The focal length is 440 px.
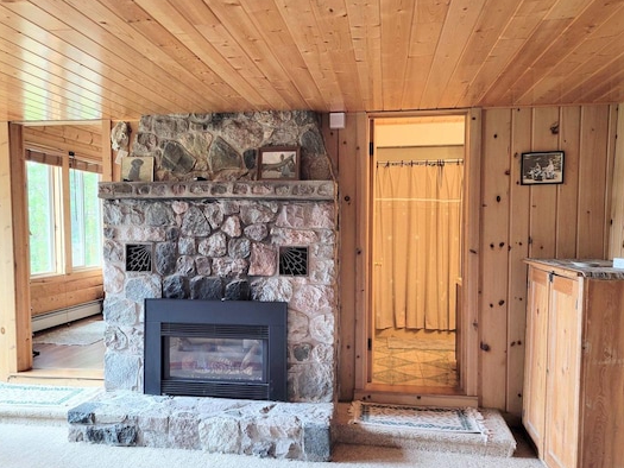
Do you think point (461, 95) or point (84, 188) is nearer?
point (461, 95)

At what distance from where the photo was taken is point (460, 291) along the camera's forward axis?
3.65m

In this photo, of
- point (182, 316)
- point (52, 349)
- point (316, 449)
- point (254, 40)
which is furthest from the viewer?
point (52, 349)

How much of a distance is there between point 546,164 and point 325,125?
151cm

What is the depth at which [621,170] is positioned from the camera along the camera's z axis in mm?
2789

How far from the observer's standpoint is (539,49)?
2.03m

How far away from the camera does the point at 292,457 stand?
100 inches

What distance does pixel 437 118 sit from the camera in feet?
11.6

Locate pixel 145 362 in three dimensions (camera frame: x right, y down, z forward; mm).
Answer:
(-1165, 904, 3011)

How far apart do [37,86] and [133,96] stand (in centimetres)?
52

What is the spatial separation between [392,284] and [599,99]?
8.96 ft

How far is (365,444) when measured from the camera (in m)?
2.70

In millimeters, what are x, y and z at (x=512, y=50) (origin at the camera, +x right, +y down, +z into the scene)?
(915, -834, 2045)

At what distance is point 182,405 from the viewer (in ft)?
9.17

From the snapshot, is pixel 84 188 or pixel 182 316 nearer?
pixel 182 316

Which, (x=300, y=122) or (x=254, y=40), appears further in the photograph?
(x=300, y=122)

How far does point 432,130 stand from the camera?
186 inches

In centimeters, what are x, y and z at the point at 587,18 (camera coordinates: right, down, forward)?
(105, -82, 173)

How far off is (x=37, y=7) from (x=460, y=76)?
78.1 inches

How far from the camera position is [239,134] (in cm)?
310

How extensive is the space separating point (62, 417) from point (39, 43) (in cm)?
235

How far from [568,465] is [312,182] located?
6.85 feet

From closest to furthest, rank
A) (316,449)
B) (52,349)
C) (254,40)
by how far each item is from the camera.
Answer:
(254,40)
(316,449)
(52,349)
